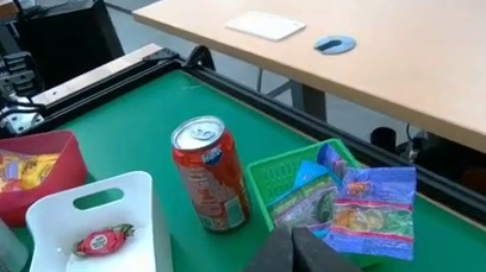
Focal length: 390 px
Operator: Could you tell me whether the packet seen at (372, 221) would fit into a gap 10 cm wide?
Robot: yep
